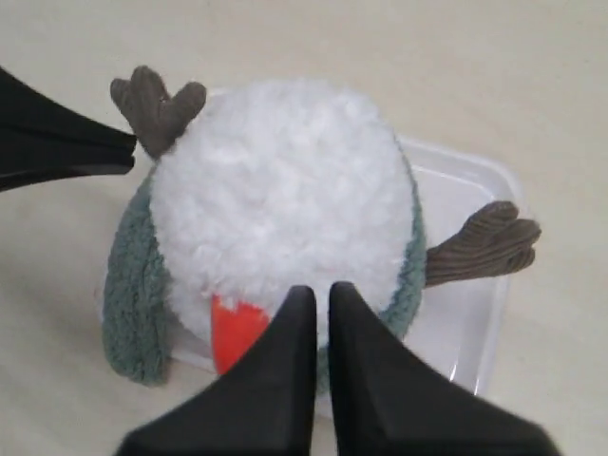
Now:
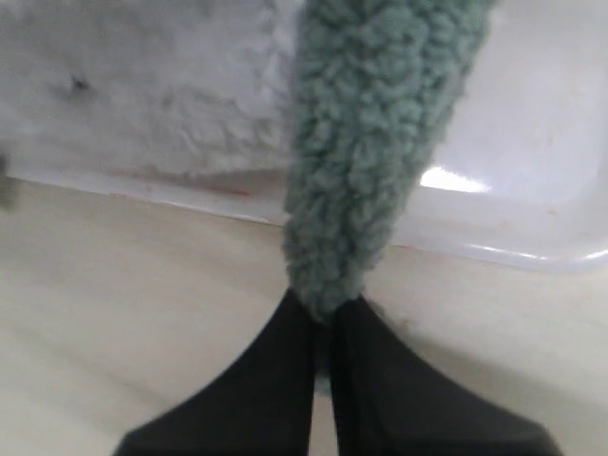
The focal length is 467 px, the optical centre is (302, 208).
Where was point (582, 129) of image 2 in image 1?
[448, 356]
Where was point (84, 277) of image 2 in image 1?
[158, 394]
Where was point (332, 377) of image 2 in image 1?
on the gripper
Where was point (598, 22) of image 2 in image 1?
[460, 301]
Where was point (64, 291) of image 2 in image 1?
[143, 401]
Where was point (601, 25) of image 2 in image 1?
[462, 303]
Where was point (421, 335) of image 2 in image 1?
out of view
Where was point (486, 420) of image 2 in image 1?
on the gripper
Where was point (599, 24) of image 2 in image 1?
[461, 302]
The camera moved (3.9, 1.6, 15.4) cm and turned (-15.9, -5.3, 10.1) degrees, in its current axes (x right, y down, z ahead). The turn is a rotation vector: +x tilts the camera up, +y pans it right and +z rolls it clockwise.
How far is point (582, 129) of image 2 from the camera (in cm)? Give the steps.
Match in image 1: (448, 356)
Lens distortion: small
Without the rotation = (448, 356) rotated by (15.9, 5.3, -10.1) degrees = (503, 194)
Disparity in x = 503 - 582 = -79 px
Pixels from centre = 503 - 302 = 201 px
Depth = (focal length * move right - pixels from centre * move ahead) / disparity = (467 * 3.9 - 201 * 15.4) / (-79) = (1821.3 - 3095.4) / (-79) = -1274.1 / (-79) = 16.1 cm
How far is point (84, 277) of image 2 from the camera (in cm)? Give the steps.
Match in image 1: (158, 394)
Lens distortion: small
Without the rotation = (158, 394) rotated by (15.9, 5.3, -10.1) degrees = (233, 270)
Disparity in x = 233 - 84 = 149 px
Pixels from centre = 233 - 302 = -69 px
Depth = (focal length * move right - pixels from centre * move ahead) / disparity = (467 * 3.9 - (-69) * 15.4) / 149 = (1821.3 - (-1062.6)) / 149 = 2883.9 / 149 = 19.4 cm
